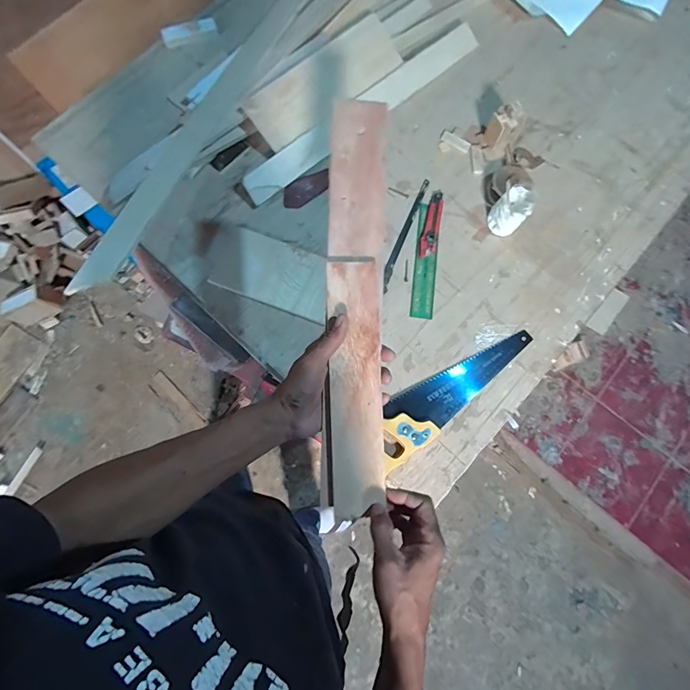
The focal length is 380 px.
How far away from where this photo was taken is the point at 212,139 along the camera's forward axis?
2.516 feet

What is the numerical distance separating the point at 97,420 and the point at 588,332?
186.0 cm

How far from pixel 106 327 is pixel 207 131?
1060 millimetres

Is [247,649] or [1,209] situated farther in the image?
[1,209]

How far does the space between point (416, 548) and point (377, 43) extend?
38.79 inches

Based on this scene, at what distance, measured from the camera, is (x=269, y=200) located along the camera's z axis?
80.0 cm

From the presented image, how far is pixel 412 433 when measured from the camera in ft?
2.31

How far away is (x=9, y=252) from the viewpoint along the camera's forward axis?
4.495 ft

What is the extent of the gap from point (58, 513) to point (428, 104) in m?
0.98

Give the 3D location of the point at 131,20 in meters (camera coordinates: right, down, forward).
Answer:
(-0.636, -0.969, 1.135)

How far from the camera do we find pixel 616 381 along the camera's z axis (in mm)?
1387

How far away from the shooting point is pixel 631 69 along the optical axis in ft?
3.06

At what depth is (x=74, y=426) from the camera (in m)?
1.42

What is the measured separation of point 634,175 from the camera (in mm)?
869

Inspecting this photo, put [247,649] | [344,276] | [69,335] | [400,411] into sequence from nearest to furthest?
[247,649] → [344,276] → [400,411] → [69,335]

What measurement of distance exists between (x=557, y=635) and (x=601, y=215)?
1.33 m

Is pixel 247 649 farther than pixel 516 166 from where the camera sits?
No

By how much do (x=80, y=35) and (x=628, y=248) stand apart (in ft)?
5.09

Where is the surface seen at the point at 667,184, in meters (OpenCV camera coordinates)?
(0.739, -0.368, 0.872)

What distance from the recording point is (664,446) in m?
1.33

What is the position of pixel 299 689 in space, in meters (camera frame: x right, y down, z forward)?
(-0.032, 0.238, 0.263)

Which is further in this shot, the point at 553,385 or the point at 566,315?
the point at 553,385

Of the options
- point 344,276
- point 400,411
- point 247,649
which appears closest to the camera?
point 247,649
